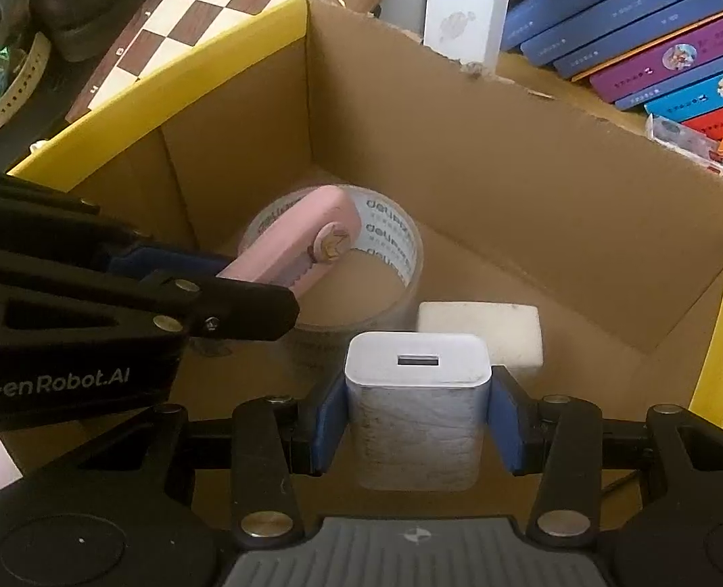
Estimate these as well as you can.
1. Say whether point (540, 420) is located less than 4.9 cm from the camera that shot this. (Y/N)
N
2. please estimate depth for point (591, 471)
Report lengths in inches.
2.6 in
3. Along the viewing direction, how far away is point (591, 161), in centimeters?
18.2 cm
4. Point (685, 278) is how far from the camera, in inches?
7.3 in
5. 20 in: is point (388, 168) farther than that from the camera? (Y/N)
N
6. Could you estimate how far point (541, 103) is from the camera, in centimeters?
17.9 cm
